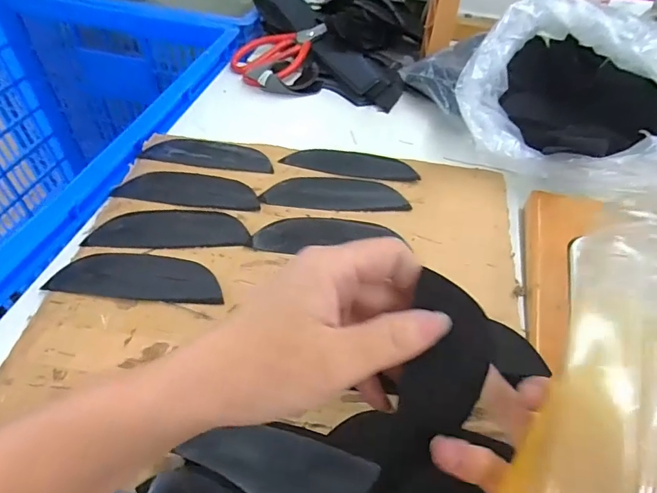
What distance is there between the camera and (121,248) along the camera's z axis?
0.403 m

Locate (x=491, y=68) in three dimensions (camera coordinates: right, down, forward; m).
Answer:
(0.166, -0.181, 0.449)

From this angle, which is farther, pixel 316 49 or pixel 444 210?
pixel 316 49

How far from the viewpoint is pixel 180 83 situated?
553mm

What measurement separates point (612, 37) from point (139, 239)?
0.505 m

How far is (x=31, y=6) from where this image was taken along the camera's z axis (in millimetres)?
750

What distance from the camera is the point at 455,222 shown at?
44.0 cm

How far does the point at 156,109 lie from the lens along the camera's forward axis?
0.525 m

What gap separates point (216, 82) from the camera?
1.991ft

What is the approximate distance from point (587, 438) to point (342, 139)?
16.51 inches

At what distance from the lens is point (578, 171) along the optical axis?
0.441 meters

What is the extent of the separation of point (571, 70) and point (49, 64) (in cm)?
86.6

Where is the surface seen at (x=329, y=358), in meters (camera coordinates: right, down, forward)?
(0.000, 0.042, 0.168)

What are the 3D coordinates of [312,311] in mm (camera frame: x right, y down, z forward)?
(-6, 26, 174)

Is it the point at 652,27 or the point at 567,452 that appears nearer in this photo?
the point at 567,452

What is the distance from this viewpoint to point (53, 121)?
92.0 centimetres

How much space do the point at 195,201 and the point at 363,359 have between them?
32.6 cm

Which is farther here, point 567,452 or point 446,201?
point 446,201

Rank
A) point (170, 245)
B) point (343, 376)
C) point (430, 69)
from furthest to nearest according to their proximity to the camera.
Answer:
point (430, 69) > point (170, 245) > point (343, 376)

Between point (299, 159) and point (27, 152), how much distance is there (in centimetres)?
69.4

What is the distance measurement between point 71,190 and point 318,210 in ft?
0.785

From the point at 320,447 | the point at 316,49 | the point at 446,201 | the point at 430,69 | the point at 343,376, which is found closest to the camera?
the point at 343,376

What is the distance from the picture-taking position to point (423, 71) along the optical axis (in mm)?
560
